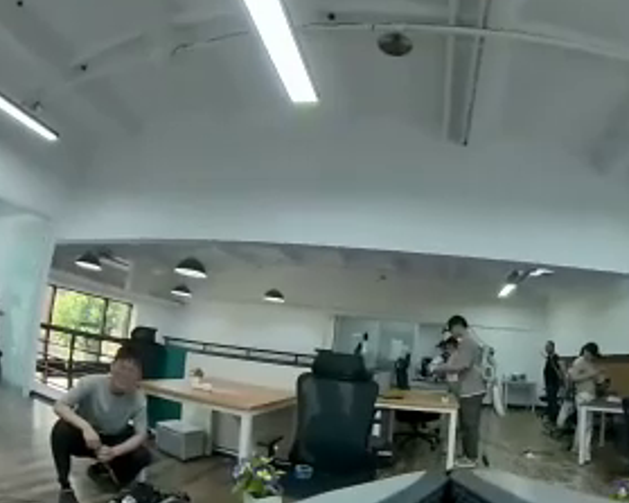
[INFO] measured depth of pixel 515,364: 13.8 feet.
[INFO] depth of pixel 569,165: 9.0 feet.
[INFO] line length pixel 197,28 to pixel 569,165: 12.3 feet.
